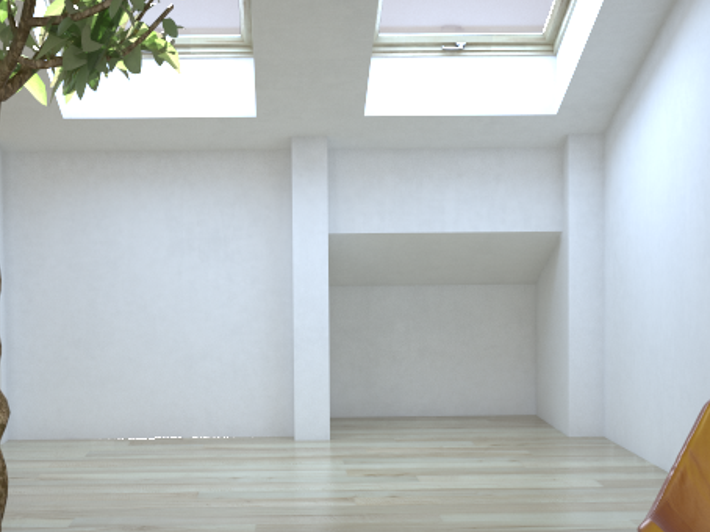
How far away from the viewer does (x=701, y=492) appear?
3.51 meters

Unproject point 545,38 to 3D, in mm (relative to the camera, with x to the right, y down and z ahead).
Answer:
(1029, -1232, 7622)

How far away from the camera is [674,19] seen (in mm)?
6599

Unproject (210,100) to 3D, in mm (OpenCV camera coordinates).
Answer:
(-789, -896, 7562)

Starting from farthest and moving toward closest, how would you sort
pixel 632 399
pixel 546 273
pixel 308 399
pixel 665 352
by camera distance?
pixel 546 273, pixel 308 399, pixel 632 399, pixel 665 352

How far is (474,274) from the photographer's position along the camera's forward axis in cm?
873

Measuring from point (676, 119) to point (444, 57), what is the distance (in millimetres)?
1530

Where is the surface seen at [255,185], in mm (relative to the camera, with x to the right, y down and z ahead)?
(-572, -461, 7974)

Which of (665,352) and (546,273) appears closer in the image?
(665,352)

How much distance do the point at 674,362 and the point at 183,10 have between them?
10.1ft

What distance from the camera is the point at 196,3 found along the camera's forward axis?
23.6ft

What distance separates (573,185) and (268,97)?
1.83 m

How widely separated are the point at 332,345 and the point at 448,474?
2.32 metres

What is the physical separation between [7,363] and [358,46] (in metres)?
2.80

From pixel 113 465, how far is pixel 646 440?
2.71 meters

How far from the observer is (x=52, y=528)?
5.44 meters

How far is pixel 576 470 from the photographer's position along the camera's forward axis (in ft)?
22.3

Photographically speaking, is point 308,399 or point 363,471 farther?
point 308,399

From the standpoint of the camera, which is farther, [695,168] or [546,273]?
[546,273]

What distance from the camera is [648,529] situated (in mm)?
3166

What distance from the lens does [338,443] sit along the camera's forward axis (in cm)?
772

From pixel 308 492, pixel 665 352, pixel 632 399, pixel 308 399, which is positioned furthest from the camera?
pixel 308 399

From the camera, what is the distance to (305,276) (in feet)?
25.7
